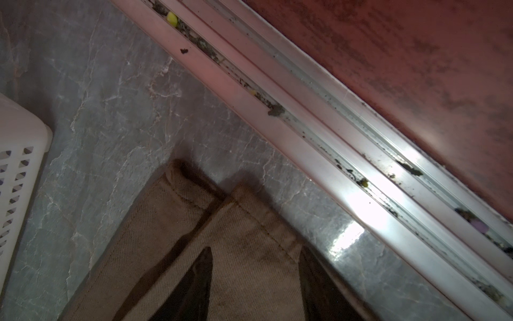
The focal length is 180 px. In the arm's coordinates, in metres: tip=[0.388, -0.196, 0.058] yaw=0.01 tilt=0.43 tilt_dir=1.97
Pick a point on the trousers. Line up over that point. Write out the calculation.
Trousers: pixel (236, 230)
Where the gripper would land: (260, 224)
Error right in the image ≈ -0.018 m
Error up in the image ≈ -0.005 m
Image right, in the arm's axes = (cos(yaw), sin(yaw)) = (cos(0.01), sin(0.01)) = (1.000, 0.010)
Image up, in the arm's axes = (-sin(yaw), cos(yaw)) = (-0.010, 1.000)
Move = error right · image right + error up · image up = -0.018 · (1.000, 0.010) + (-0.005) · (-0.010, 1.000) = (-0.018, -0.005) m
New position = tip + move = (0.388, -0.196) + (-0.018, -0.005) = (0.370, -0.201) m
Length of the move = √((-0.018)² + (-0.005)²) = 0.019 m
Already lined up (within 0.02 m)? 0.019 < 0.02, so yes
